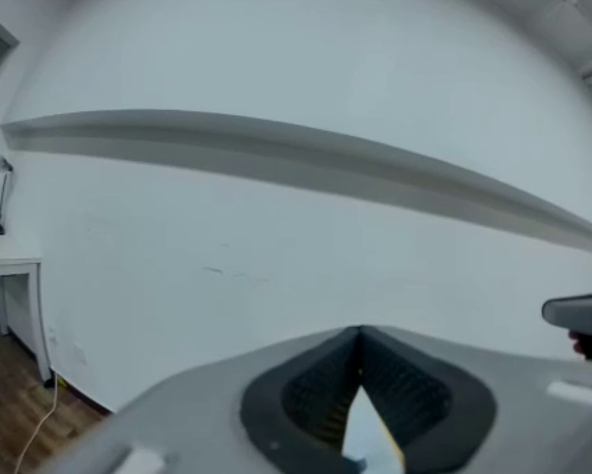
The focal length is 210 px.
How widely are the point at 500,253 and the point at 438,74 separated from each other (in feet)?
3.032

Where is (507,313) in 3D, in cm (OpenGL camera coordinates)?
(106.8, -43.3, -71.4)

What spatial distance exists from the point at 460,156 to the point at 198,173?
1.045 meters

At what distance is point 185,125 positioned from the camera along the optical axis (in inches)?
31.57

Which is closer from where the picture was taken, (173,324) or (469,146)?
(469,146)

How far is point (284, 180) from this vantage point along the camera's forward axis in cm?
81.0

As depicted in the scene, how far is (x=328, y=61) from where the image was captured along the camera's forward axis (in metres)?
0.643

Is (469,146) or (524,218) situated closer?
(469,146)

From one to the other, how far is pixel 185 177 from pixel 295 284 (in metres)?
0.620

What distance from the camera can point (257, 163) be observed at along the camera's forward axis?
2.696 ft

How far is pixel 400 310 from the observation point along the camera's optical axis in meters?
0.754

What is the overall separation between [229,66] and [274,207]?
0.582m

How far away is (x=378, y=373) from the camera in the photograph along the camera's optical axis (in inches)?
3.44

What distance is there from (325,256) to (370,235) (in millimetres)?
192

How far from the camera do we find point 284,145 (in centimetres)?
81.7

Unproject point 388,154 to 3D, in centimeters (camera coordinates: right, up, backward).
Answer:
(33.3, 30.7, -68.8)

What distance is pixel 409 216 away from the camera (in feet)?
2.524

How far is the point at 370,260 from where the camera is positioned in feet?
2.531

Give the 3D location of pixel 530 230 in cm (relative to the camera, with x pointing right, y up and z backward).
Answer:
(128.9, 1.9, -72.1)

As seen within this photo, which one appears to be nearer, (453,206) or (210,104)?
(210,104)

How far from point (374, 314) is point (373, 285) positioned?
0.119 meters
